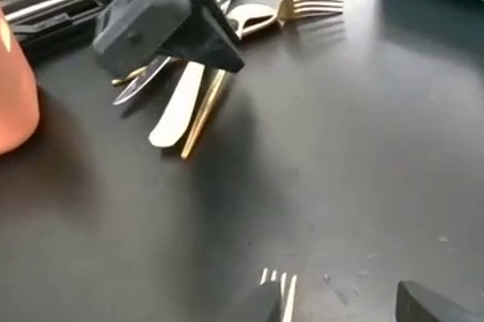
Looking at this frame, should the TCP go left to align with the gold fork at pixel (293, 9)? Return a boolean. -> True
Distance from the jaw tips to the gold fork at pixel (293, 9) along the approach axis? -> Around 344 mm forward.
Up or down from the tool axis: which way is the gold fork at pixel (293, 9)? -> Shift up.
